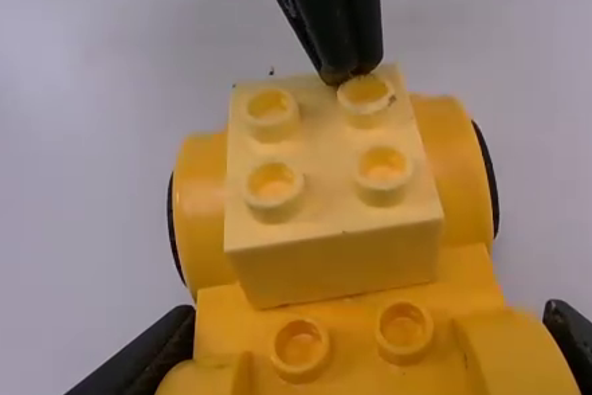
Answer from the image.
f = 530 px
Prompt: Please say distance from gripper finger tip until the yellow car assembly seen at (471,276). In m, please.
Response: Around 0.022 m

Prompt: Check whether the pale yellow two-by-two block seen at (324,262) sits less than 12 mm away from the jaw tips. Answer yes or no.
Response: No

